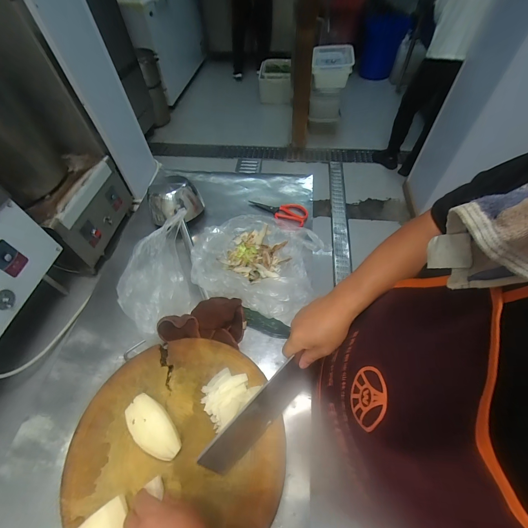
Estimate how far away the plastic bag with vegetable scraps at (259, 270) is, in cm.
69.2
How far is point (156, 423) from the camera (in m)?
0.428
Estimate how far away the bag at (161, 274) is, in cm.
68.3
